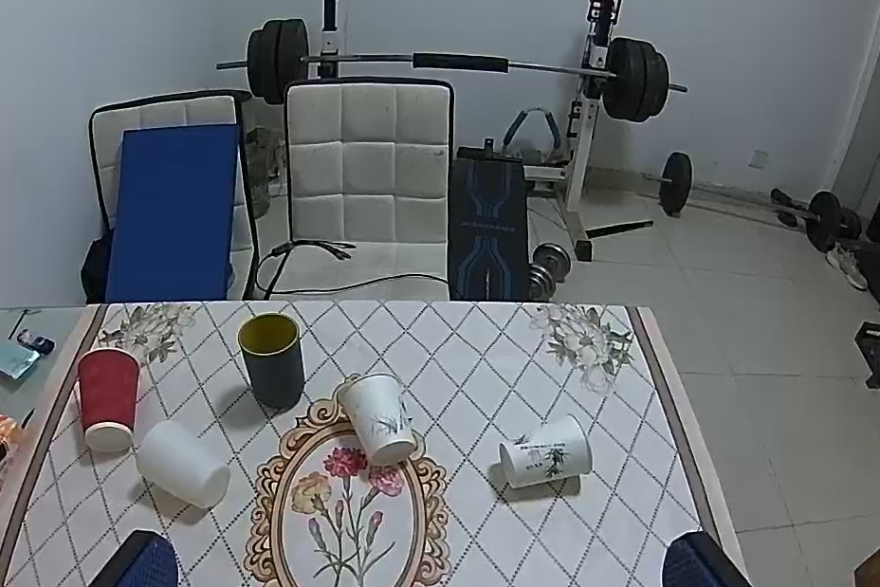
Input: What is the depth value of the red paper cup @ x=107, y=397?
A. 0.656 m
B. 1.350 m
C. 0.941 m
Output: A
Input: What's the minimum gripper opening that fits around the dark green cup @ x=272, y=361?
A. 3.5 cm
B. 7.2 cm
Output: B
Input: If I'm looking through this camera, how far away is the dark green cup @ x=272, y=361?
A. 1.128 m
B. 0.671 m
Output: B
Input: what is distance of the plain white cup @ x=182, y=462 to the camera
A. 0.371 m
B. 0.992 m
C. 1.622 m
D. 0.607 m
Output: D
